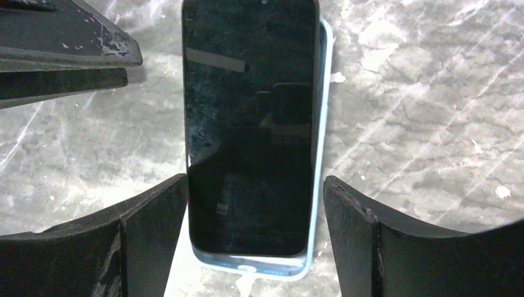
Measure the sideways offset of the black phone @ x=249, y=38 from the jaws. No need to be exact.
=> Left 3mm
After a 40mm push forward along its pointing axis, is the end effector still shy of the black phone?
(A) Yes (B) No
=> (A) Yes
